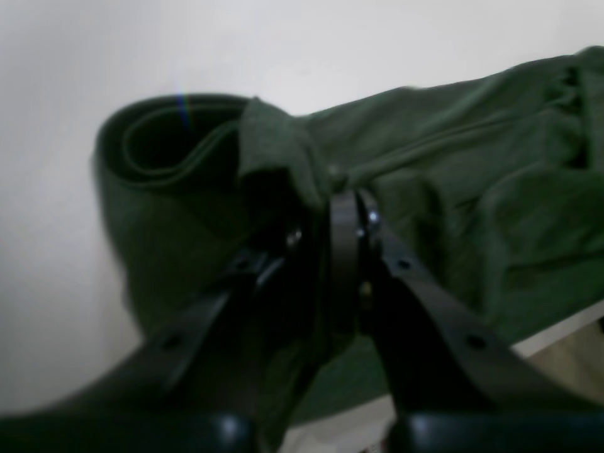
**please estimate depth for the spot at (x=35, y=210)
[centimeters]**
18.7 cm

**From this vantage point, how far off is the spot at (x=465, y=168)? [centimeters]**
21.0 cm

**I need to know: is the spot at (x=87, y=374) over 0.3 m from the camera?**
no

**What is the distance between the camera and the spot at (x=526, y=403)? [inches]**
1.8 in

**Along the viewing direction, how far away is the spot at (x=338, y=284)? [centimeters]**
9.8 cm

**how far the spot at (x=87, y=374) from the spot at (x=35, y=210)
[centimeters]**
8.9 cm

